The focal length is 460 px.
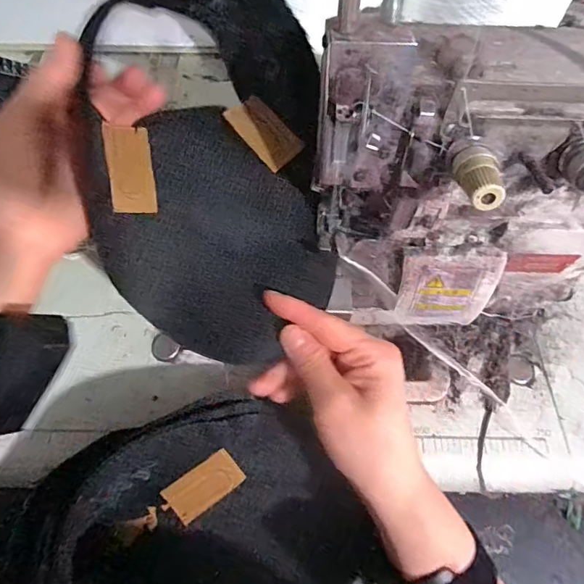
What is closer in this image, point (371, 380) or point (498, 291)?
point (371, 380)

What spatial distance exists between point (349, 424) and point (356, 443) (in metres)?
0.01

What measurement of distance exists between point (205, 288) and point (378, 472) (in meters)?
0.16

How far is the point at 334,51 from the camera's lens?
22.3 centimetres

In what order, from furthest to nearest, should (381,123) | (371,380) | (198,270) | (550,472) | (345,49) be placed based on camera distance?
(550,472) → (198,270) → (371,380) → (381,123) → (345,49)

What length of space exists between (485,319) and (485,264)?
0.324ft

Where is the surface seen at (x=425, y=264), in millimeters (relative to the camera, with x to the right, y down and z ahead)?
(98, -22, 330)

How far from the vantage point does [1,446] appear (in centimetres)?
38.0

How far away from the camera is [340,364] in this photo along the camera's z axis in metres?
0.29

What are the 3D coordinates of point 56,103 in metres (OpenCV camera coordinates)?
(-0.128, -0.103, 0.241)

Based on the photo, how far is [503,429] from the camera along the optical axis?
38.4cm

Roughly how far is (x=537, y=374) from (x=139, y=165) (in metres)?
0.36

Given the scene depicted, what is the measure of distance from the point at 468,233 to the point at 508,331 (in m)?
0.13

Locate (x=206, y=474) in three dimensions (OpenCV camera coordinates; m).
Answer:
(-0.061, 0.131, 0.347)

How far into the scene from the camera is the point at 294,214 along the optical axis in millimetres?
332

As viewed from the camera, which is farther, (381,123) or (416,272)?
(416,272)

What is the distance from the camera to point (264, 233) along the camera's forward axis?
0.33 meters

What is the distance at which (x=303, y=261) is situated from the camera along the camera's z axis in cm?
33.6

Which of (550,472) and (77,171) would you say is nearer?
(77,171)

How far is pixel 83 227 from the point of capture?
10.84 inches

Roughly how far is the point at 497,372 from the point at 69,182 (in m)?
0.36

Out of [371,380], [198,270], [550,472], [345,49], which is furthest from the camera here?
[550,472]

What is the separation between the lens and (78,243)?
277mm
